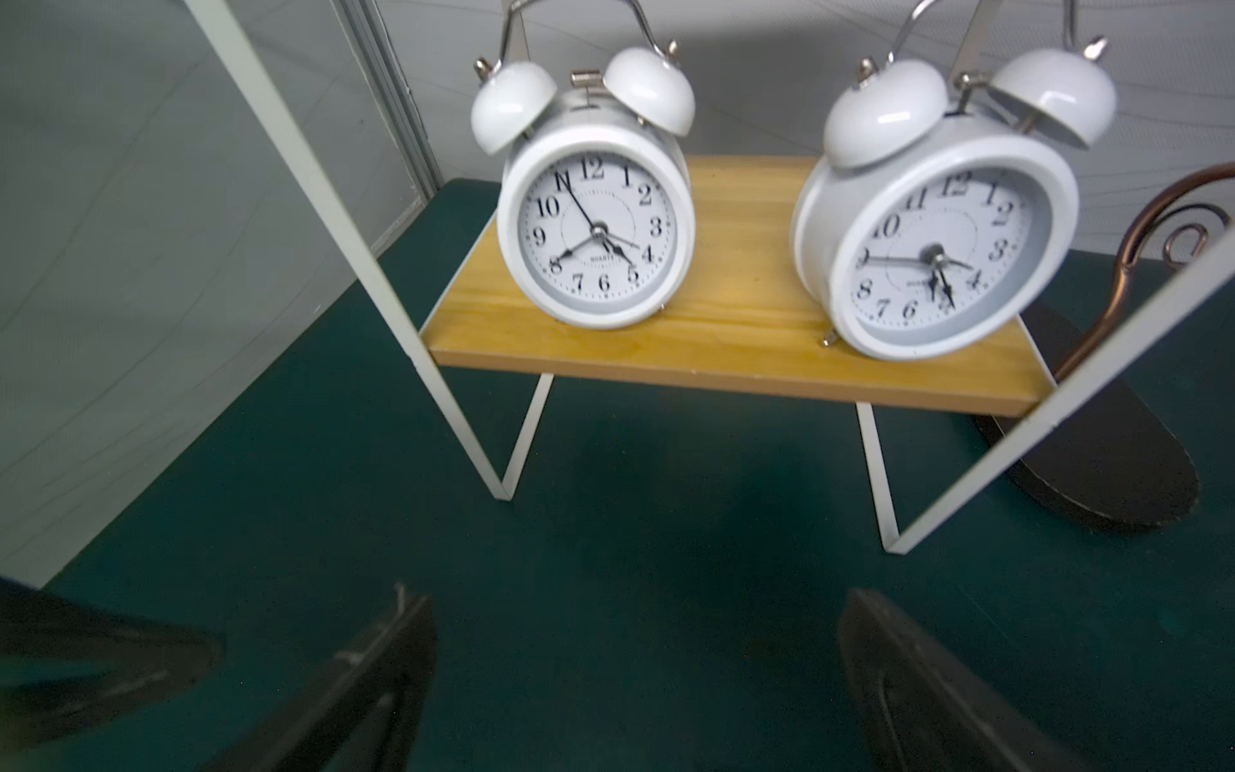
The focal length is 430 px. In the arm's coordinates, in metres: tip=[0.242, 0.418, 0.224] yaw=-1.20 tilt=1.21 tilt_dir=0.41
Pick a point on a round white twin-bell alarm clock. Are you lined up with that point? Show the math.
Round white twin-bell alarm clock: pixel (594, 204)
Where the gripper would land, going straight down: (664, 741)
Gap right in the picture ≈ -0.017 m
Gap up in the picture ≈ 0.144 m
Picture right, in the arm's axes = (cos(yaw), sin(yaw)) = (cos(-1.20), sin(-1.20)) = (0.362, -0.932)
Picture up, in the arm's axes = (-sin(yaw), cos(yaw)) = (0.932, 0.362)
Move = gap right × picture right + gap up × picture up = -0.017 × (0.362, -0.932) + 0.144 × (0.932, 0.362) = (0.128, 0.068) m
Target = tip + move = (0.242, 0.418) + (0.128, 0.068) = (0.370, 0.486) m
Length of the move = √(0.128² + 0.068²) = 0.145 m
Lined up (within 0.02 m)? 0.145 ≥ 0.02, so no
